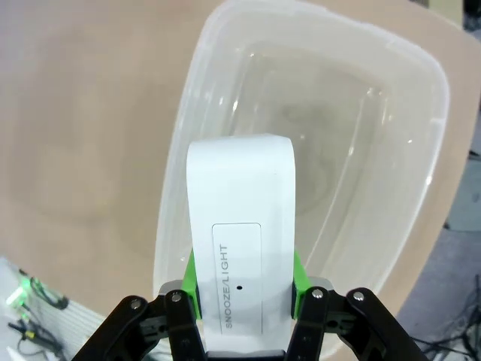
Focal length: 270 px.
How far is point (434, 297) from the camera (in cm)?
130.8
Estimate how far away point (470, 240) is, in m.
1.188
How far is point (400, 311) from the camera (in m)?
1.361
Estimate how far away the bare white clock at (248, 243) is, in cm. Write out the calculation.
True size ≈ 4.4 cm
Edges: (193, 246), (293, 242)
Apparent size = sqrt((293 - 193)^2 + (246 - 242)^2) = 100 px
Depth = focal length * true size / apparent size = 270 * 4.4 / 100 = 11.9 cm
